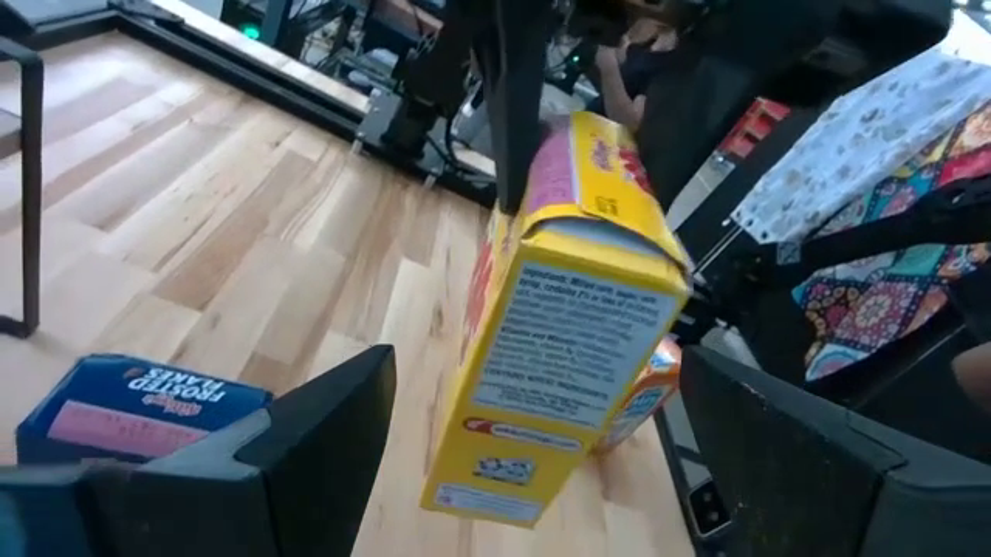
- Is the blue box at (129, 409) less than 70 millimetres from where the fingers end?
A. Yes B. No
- B
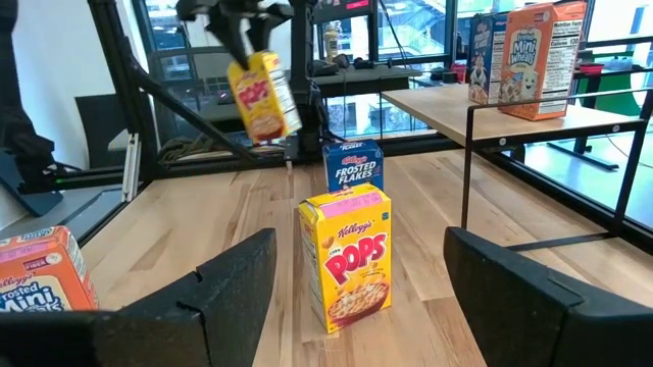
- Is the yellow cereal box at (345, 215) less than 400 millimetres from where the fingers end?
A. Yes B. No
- A
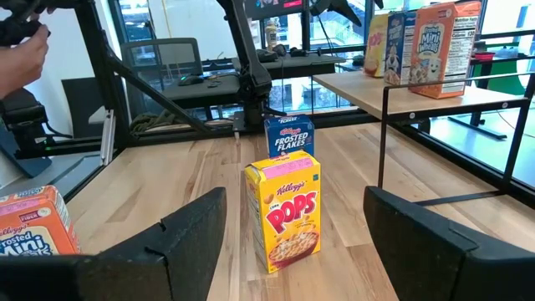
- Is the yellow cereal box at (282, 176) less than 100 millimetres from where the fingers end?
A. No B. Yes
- A
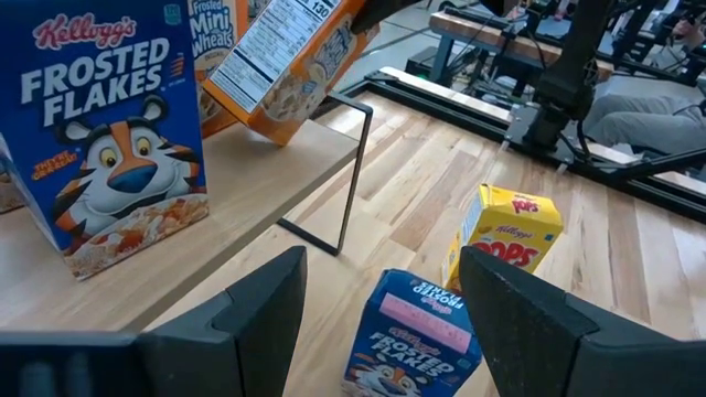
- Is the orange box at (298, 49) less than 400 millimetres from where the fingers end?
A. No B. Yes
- B
